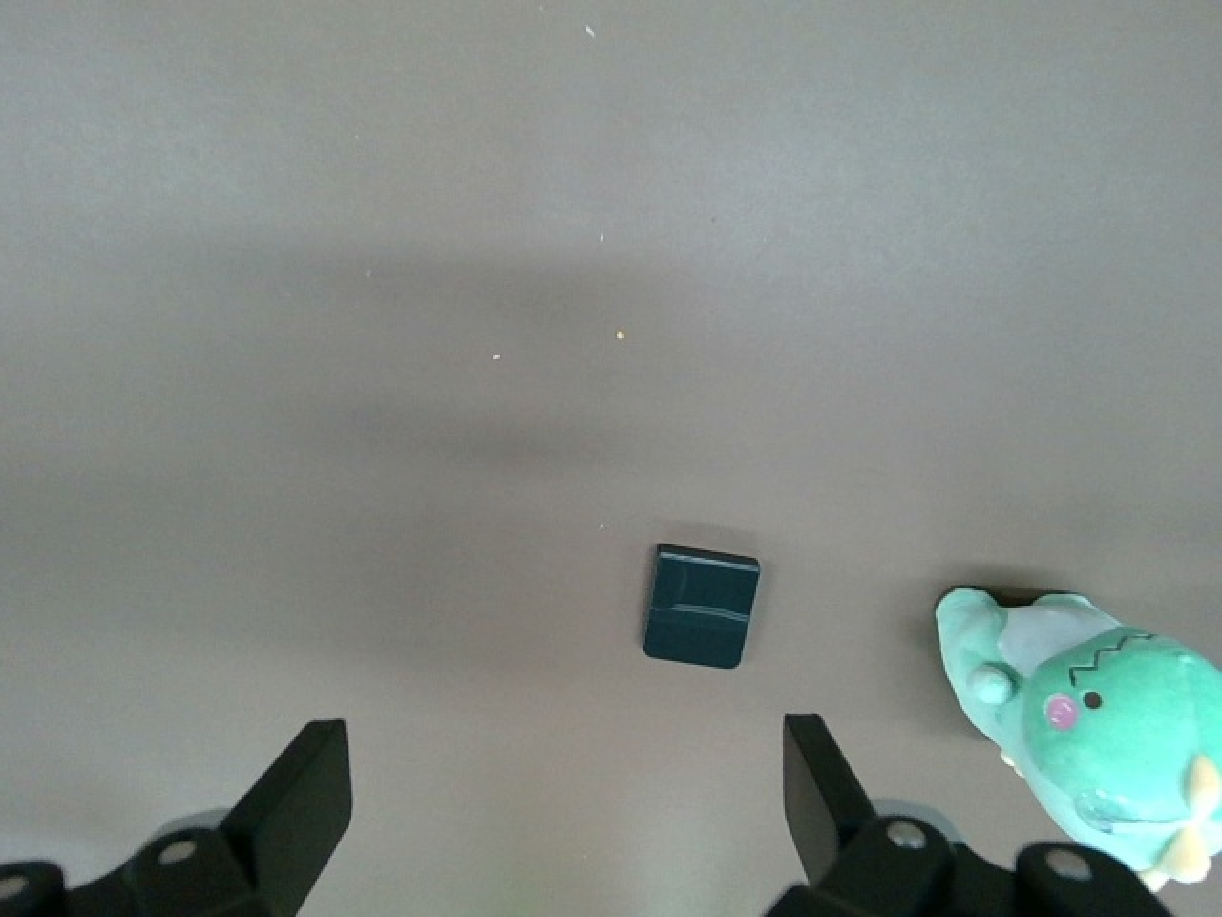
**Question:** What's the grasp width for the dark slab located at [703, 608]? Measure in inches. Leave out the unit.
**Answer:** 3

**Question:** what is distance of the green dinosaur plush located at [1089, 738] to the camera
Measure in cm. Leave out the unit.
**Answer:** 36

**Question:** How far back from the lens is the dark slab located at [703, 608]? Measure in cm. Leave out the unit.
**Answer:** 52

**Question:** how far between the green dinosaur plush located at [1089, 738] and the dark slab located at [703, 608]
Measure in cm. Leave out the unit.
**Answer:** 24

